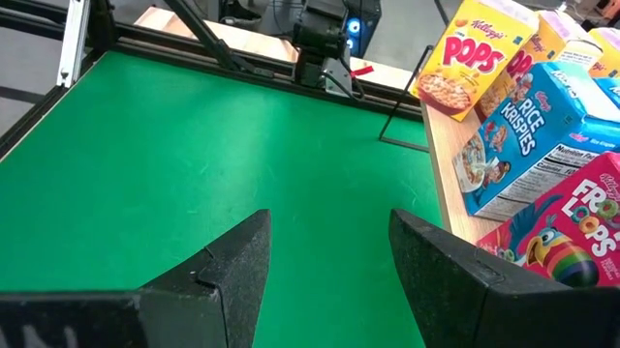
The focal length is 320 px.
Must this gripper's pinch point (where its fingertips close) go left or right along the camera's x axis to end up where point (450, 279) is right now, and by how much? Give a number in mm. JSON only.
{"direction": "right", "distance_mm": 22}

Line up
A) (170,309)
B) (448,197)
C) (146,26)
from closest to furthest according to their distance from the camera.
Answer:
(170,309) → (448,197) → (146,26)

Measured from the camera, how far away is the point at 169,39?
58.1 centimetres

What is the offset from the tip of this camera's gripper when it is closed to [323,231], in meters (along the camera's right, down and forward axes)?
(0.011, 0.057, 0.307)

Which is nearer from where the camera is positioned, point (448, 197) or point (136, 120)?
point (448, 197)

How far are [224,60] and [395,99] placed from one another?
1.105 ft

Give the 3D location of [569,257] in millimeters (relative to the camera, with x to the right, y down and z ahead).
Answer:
(157, 50, 186)

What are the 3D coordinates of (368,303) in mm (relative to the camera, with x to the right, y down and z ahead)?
(73, 152, 369)

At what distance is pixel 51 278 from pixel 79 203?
9.0cm

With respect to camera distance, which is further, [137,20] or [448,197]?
[137,20]

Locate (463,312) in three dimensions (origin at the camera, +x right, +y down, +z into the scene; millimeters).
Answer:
(33, 29, 66)

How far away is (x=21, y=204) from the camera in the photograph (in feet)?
1.160

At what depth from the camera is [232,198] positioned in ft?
1.371

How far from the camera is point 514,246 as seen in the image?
0.228 m

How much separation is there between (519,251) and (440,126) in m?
0.188

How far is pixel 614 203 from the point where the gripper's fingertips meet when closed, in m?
0.169

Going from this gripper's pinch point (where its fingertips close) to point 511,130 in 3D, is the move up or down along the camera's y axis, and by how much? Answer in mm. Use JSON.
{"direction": "up", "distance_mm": 54}

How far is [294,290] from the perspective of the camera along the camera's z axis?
35.9 cm

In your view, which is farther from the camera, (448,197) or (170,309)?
(448,197)

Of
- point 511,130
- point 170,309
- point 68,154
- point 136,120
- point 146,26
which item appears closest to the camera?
point 170,309

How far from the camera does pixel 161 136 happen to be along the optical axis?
458 millimetres

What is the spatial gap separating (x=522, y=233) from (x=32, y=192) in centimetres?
49.5

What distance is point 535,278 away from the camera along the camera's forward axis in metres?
0.062

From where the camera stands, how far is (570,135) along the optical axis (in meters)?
0.208

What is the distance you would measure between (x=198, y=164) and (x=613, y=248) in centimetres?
42.1

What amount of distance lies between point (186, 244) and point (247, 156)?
158 millimetres

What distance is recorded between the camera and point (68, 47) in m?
0.481
